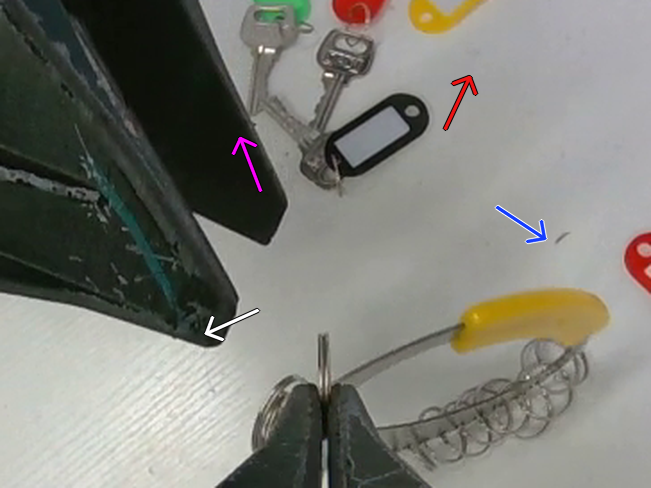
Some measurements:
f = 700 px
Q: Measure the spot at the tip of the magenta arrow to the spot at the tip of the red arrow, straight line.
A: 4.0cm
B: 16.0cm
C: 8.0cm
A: B
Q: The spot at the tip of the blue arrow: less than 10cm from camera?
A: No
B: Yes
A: A
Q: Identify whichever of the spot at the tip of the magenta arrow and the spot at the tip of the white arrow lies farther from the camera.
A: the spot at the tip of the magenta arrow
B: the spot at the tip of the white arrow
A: A
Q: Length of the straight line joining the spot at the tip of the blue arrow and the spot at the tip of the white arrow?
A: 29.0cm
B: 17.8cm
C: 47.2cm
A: B
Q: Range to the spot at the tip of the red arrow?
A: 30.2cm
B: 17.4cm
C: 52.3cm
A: A
